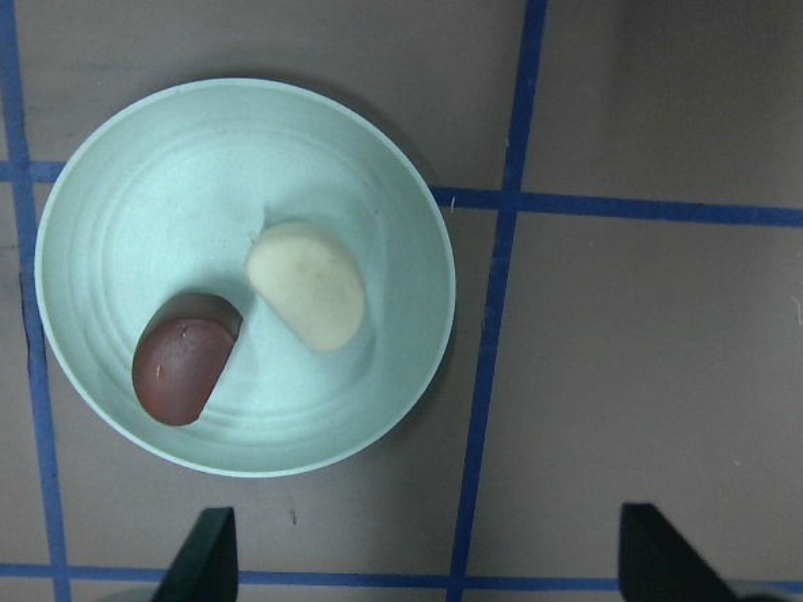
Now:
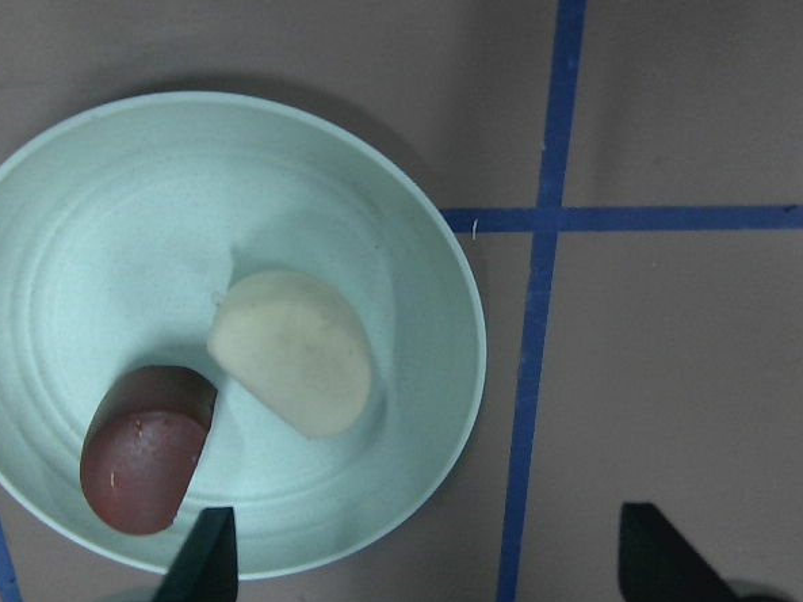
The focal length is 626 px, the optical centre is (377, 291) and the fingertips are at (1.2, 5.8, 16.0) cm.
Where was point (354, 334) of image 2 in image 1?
[354, 271]
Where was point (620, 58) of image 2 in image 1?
[567, 81]
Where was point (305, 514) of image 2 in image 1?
[302, 430]
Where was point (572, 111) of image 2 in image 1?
[530, 118]
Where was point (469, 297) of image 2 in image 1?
[444, 254]
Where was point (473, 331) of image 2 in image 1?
[446, 281]
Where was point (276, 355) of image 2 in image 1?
[294, 279]
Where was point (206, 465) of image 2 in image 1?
[226, 383]
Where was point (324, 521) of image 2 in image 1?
[317, 436]
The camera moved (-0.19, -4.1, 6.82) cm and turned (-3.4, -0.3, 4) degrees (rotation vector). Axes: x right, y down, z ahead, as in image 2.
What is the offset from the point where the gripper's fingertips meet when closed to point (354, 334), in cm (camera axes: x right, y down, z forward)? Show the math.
In image 1: (354, 271)
Lens distortion: small
Without the rotation = (354, 271) rotated by (3.4, 0.3, -4) degrees = (355, 235)
Parallax in y = 235 - 334 = -99 px
Pixels from centre = 235 - 291 = -56 px
Depth = (focal length * move down - pixels from centre * move ahead) / parallax = (626 * (-4.1) - (-56) * 6.82) / (-99) = (-2566.6 - (-381.92)) / (-99) = -2184.68 / (-99) = 22.1 cm
Right of the camera = (x - centre x) * depth / focal length = (354 - 377) * 22.1 / 626 = -0.8 cm
Down from the camera = (y - centre y) * depth / focal length = (334 - 291) * 22.1 / 626 = 1.5 cm
From the fingertips = (right, down, depth) - fingertips = (-0.8, 1.5, 22.1) - (1.2, 5.8, 16.0) = (-2.0, -4.3, 6.1) cm
Would closing now pinch that exact spot? no
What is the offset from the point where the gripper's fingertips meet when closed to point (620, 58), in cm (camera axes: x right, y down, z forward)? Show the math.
In image 1: (567, 81)
Lens distortion: small
Without the rotation = (567, 81) rotated by (3.4, 0.3, -4) degrees = (558, 25)
Parallax in x = 558 - 620 = -62 px
Pixels from centre = 558 - 377 = 181 px
Depth = (focal length * move right - pixels from centre * move ahead) / parallax = (626 * (-0.19) - 181 * 6.82) / (-62) = (-118.94 - 1234.42) / (-62) = -1353.36 / (-62) = 21.8 cm
Right of the camera = (x - centre x) * depth / focal length = (620 - 377) * 21.8 / 626 = 8.5 cm
Down from the camera = (y - centre y) * depth / focal length = (58 - 291) * 21.8 / 626 = -8.1 cm
From the fingertips = (right, down, depth) - fingertips = (8.5, -8.1, 21.8) - (1.2, 5.8, 16.0) = (7.3, -13.9, 5.8) cm
Would closing now pinch that exact spot? no
